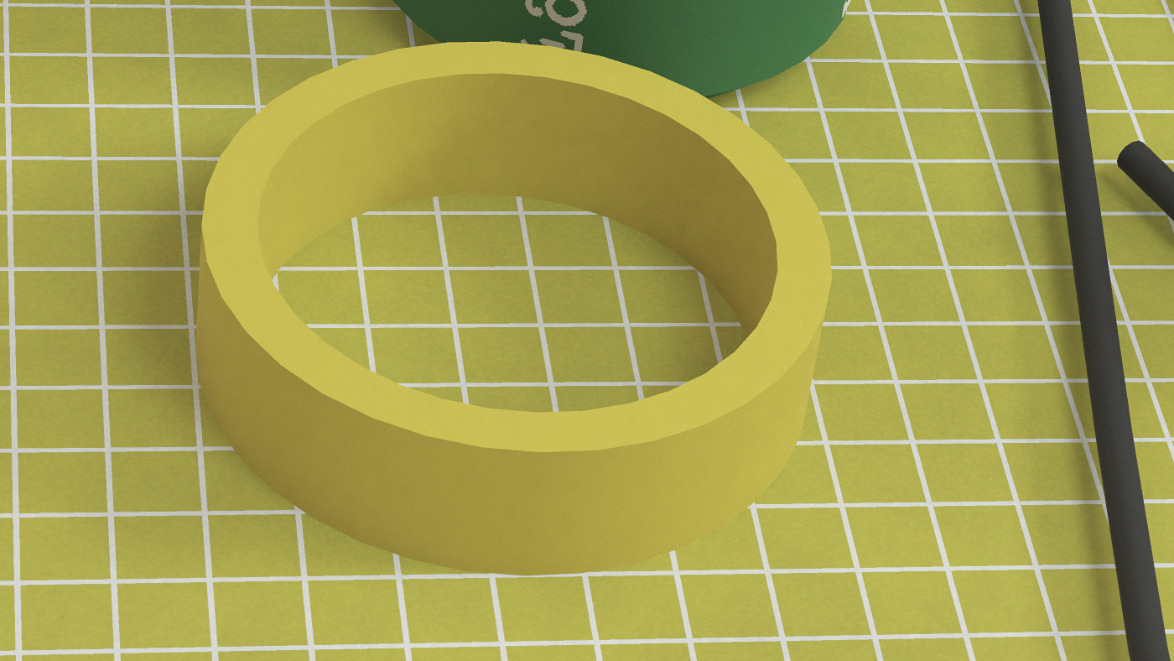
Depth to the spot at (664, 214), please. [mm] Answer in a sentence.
Seen from the camera, the spot at (664, 214) lies at a depth of 583 mm.

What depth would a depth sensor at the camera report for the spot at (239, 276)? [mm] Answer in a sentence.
Relative to the camera, the spot at (239, 276) sits at a depth of 534 mm.

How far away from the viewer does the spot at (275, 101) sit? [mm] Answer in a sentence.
The distance from the camera to the spot at (275, 101) comes out to 564 mm.

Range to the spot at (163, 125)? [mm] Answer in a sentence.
The spot at (163, 125) is at a depth of 595 mm.

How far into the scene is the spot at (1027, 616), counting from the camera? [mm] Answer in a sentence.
The distance from the camera to the spot at (1027, 616) comes out to 534 mm.

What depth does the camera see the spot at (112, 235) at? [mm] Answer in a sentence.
The z-distance from the camera to the spot at (112, 235) is 574 mm.

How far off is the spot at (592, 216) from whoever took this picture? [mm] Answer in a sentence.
Judging by eye, the spot at (592, 216) is 590 mm from the camera.

